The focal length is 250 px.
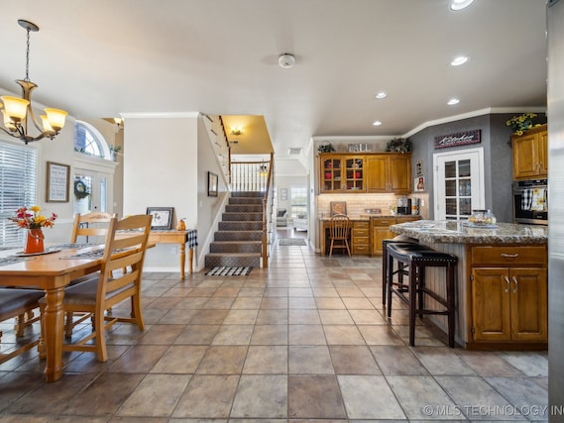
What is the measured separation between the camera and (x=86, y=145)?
6.20 m

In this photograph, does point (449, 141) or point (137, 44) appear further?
point (449, 141)

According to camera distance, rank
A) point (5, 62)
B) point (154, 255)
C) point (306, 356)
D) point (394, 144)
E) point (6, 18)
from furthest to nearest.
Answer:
point (394, 144) → point (154, 255) → point (5, 62) → point (6, 18) → point (306, 356)

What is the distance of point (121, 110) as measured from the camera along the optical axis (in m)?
4.43

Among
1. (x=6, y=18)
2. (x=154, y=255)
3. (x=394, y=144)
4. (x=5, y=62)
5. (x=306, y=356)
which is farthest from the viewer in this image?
(x=394, y=144)

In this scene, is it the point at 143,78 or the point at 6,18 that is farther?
the point at 143,78

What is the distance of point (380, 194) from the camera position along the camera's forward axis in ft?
20.1

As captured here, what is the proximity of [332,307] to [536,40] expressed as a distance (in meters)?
3.44

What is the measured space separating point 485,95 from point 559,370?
4340 mm

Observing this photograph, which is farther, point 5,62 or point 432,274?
point 5,62

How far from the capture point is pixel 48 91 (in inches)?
148

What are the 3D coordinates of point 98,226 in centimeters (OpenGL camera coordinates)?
(-388, -32, -545)

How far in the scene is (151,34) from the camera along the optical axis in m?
2.46

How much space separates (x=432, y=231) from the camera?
2.22 metres

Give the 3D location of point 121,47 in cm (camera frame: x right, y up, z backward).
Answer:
(-166, 171, -267)

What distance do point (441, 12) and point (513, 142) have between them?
10.9 ft

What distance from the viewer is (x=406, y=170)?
581 centimetres

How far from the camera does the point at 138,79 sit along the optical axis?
11.1 ft

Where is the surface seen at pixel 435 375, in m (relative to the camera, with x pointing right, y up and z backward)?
(1.03, -1.10, -1.68)

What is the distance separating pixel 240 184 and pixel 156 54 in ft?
18.0

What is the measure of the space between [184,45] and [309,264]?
12.8 feet

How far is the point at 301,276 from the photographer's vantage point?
4.13 meters

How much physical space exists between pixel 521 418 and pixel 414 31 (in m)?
3.01
